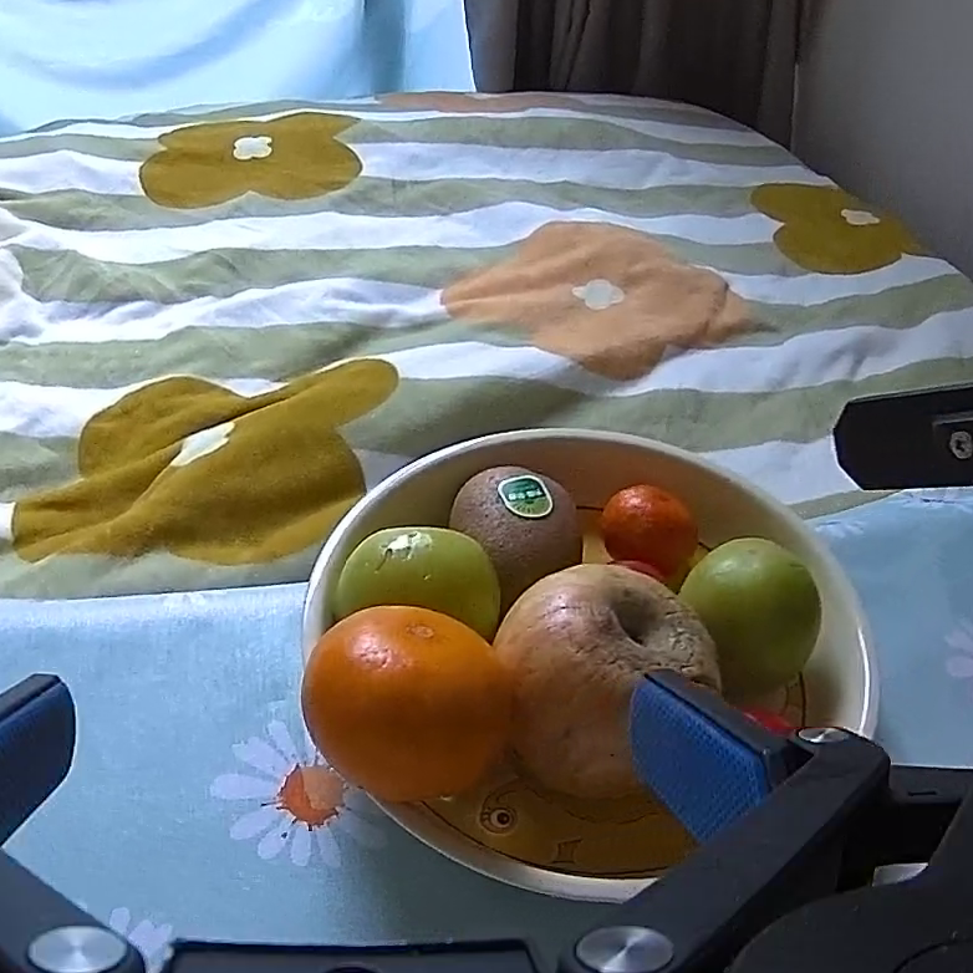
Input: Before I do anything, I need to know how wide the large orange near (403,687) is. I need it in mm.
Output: 57 mm
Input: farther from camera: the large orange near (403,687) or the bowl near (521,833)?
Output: the bowl
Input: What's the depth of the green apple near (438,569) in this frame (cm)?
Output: 29.4 cm
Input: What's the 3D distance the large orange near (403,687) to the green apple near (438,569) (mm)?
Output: 65 mm
